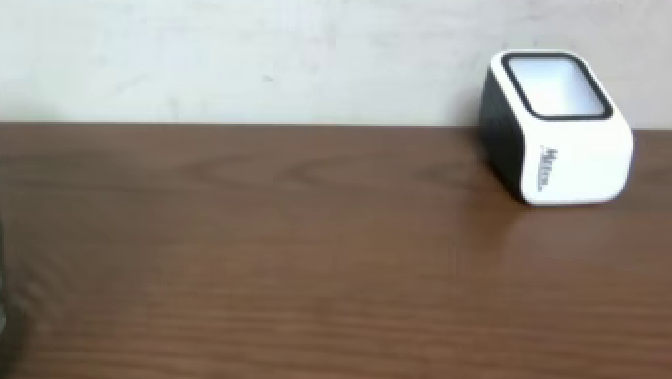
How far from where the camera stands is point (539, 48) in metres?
0.615

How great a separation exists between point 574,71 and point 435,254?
0.701 ft

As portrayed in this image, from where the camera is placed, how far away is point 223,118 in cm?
61.4

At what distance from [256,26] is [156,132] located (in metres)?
0.135

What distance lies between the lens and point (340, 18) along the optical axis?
58.0cm

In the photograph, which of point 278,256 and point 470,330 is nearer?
point 470,330

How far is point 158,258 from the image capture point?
0.415m

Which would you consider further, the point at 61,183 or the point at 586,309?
the point at 61,183

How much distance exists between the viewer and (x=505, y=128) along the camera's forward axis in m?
0.523

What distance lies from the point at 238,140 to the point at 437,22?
207mm

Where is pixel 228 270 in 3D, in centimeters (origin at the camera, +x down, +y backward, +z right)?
(5.3, -41.0, -7.0)

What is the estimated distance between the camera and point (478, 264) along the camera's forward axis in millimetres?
438

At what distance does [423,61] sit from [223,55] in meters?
0.185

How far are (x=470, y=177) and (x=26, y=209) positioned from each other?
35.6cm

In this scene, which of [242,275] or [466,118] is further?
[466,118]

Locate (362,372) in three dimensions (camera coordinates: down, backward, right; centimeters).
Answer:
(9.8, -33.8, 1.4)

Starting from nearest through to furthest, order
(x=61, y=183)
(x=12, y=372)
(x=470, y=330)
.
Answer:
(x=12, y=372)
(x=470, y=330)
(x=61, y=183)

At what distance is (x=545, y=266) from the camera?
17.35 inches

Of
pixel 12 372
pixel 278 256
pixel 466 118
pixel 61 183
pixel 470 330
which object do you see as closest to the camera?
pixel 12 372

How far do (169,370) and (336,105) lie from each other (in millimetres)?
352

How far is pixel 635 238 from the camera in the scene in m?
0.480

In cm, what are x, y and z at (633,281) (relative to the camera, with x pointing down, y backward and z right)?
(6.1, -43.1, 19.3)

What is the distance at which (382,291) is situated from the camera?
403 mm
